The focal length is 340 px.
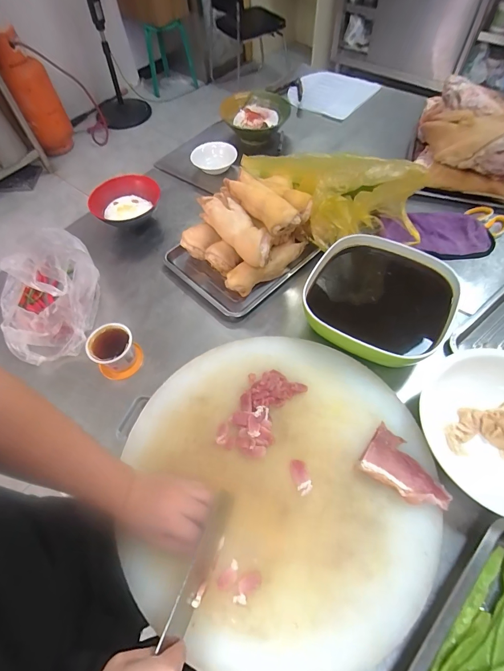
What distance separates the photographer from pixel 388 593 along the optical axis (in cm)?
42.5

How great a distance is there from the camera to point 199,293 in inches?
29.15

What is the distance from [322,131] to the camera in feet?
3.601

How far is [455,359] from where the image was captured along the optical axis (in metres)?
0.556

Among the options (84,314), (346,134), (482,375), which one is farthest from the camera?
(346,134)

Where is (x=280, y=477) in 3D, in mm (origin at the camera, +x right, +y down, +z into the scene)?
(42, 211, 507)

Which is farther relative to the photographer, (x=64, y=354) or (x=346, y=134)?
(x=346, y=134)

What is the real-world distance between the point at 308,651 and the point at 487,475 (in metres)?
0.335

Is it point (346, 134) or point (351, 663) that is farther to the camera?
point (346, 134)

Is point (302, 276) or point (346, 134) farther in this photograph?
point (346, 134)

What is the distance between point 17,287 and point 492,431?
0.888 meters

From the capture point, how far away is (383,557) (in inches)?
17.52

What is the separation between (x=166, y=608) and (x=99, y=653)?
98 mm

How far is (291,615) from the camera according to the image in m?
0.418

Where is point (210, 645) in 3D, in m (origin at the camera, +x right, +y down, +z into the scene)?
(-0.050, 0.368, 0.405)

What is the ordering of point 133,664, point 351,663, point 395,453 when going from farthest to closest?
1. point 395,453
2. point 351,663
3. point 133,664

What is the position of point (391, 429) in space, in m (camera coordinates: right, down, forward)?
(0.216, 0.145, 0.530)

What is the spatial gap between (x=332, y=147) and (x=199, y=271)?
64.5 centimetres

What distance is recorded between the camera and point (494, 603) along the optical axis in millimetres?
438

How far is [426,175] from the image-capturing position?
0.567 m

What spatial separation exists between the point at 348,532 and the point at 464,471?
0.197 m

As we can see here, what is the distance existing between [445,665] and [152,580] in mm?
365

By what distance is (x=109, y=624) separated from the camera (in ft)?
1.280
